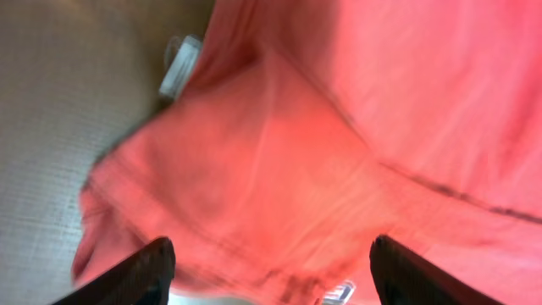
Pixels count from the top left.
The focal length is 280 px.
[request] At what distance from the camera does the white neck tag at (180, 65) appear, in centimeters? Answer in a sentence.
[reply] From the viewpoint of this photo, the white neck tag at (180, 65) is 16cm away.
